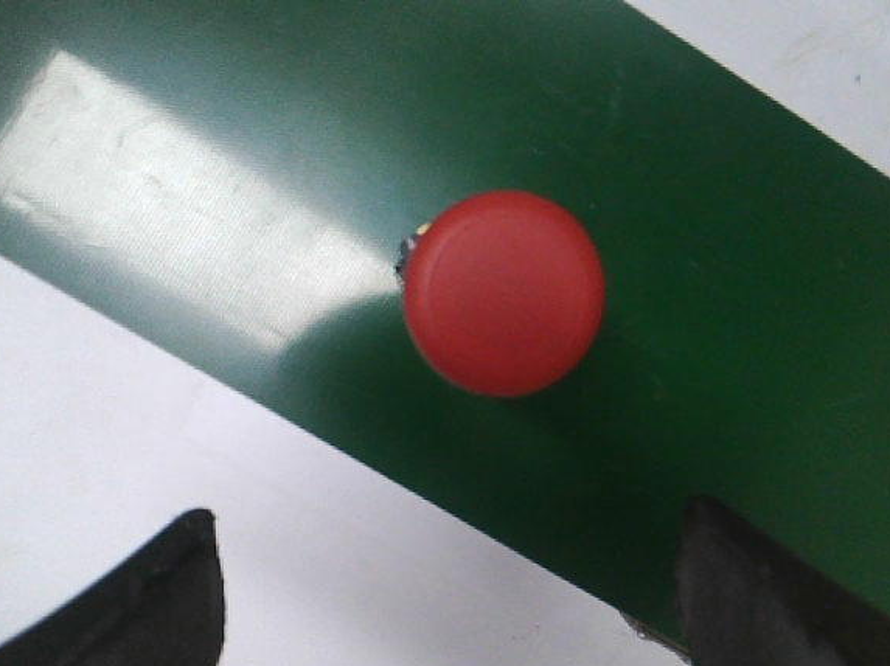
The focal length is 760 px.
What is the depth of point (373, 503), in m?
0.286
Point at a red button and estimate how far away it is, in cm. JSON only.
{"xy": [505, 275], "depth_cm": 12.0}
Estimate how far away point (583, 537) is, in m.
0.221
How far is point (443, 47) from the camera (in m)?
0.211
